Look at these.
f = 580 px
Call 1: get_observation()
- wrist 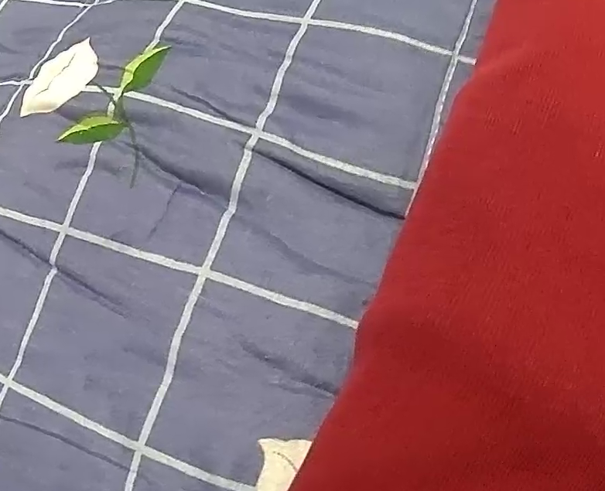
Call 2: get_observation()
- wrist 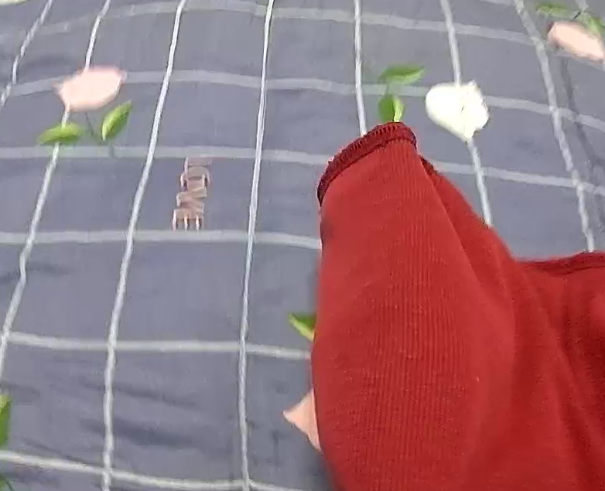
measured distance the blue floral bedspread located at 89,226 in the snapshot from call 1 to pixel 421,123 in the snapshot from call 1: 143 millimetres.
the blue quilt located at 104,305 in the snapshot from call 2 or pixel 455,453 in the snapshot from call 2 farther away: The blue quilt located at 104,305 in the snapshot from call 2.
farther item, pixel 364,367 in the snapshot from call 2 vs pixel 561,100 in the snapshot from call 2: Pixel 561,100 in the snapshot from call 2.
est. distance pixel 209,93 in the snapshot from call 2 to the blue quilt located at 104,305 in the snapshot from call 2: 168 millimetres.
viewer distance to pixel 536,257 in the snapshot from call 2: 322 millimetres.
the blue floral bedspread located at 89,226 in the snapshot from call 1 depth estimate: 232 millimetres.
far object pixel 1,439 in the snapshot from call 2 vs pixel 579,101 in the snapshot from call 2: Pixel 579,101 in the snapshot from call 2.
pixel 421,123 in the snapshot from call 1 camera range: 232 millimetres.
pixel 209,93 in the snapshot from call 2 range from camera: 393 millimetres.
